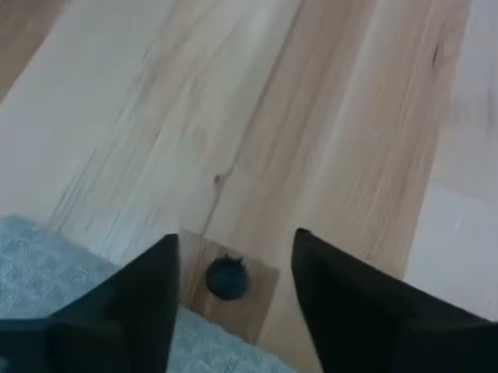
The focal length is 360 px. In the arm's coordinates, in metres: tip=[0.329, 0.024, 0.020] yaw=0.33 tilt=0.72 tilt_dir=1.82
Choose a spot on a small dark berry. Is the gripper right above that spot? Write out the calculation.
Small dark berry: at (226, 277)
Spot straight below the gripper: (222, 262)
Error right in the picture ≈ 0.001 m
Error up in the picture ≈ -0.006 m
Picture right, in the arm's axes = (cos(yaw), sin(yaw)) = (cos(0.33), sin(0.33)) = (0.946, 0.324)
Picture up, in the arm's axes = (-sin(yaw), cos(yaw)) = (-0.324, 0.946)
Move = error right × picture right + error up × picture up = 0.001 × (0.946, 0.324) + (-0.006) × (-0.324, 0.946) = (0.003, -0.005) m
New position = tip + move = (0.329, 0.024) + (0.003, -0.005) = (0.332, 0.019) m
Distance to move = √(0.003² + (-0.005)²) = 0.006 m
Lined up (within 0.02 m)? 0.006 < 0.02, so yes
